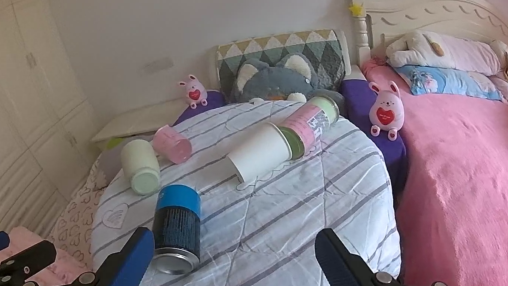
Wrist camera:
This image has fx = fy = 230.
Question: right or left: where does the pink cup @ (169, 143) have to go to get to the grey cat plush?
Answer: right

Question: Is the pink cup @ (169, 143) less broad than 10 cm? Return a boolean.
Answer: true

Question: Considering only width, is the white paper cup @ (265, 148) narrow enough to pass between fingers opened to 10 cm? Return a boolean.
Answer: true

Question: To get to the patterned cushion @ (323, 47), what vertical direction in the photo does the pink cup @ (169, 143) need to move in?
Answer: up

